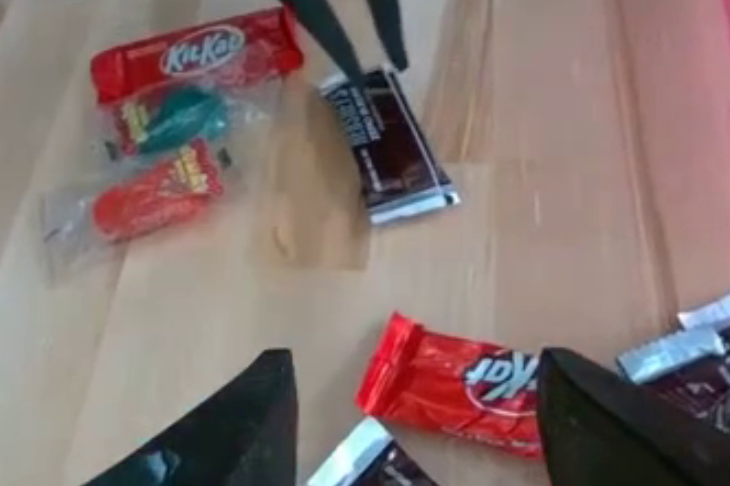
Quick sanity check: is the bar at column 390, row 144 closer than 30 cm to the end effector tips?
yes

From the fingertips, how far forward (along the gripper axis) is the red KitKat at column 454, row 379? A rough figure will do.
Close to 9 cm.

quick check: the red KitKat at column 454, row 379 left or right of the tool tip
Should be right.

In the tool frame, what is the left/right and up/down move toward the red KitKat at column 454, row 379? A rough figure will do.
It's 1 cm right and 5 cm down in the gripper's frame.

